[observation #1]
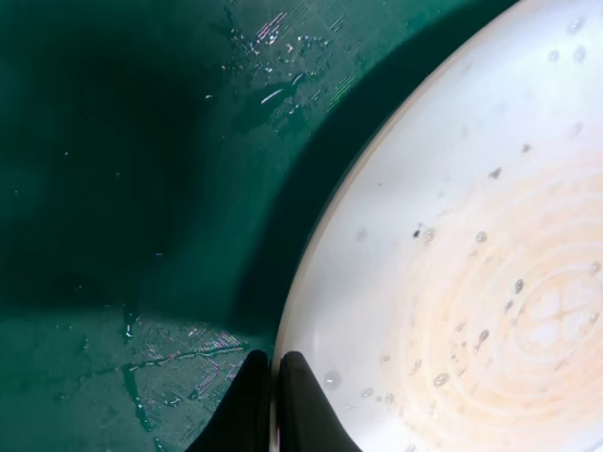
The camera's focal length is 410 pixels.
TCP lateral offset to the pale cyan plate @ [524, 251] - Right: 6.9 cm
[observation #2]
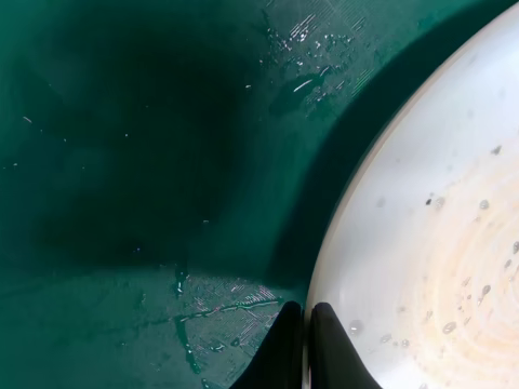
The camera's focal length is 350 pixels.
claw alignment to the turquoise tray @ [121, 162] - Left: 4.4 cm, then up: 4.2 cm
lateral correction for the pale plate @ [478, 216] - Right
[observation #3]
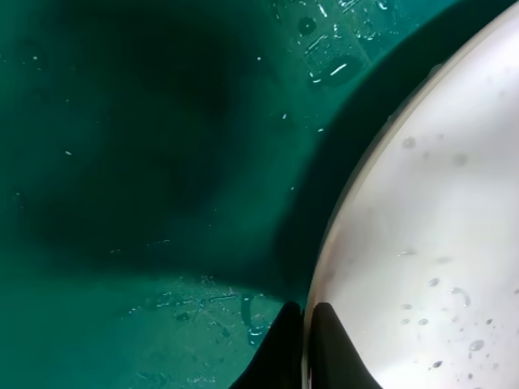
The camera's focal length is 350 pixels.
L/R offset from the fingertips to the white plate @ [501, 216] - Right: 6.2 cm
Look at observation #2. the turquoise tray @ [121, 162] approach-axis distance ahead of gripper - 0.9 cm
